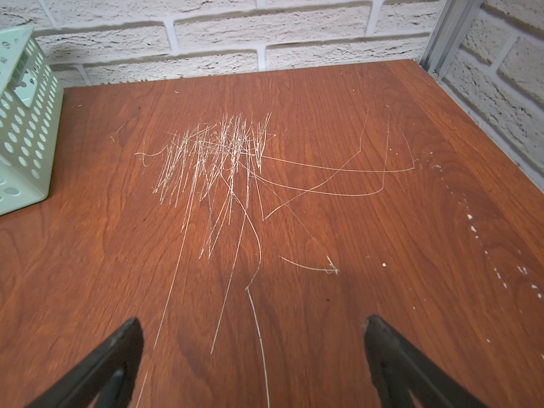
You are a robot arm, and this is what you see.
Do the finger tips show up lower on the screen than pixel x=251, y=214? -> Yes.
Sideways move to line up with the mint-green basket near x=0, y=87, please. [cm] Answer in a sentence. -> The off-center distance of the mint-green basket near x=0, y=87 from the gripper centerline is 22.7 centimeters left.
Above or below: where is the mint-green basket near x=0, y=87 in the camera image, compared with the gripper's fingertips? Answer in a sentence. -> In the camera image, the mint-green basket near x=0, y=87 is above the gripper's fingertips.
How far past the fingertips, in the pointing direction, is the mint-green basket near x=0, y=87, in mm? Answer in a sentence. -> Counting only the direction the gripper points, the mint-green basket near x=0, y=87 is ahead of the jaw tips by 154 millimeters.
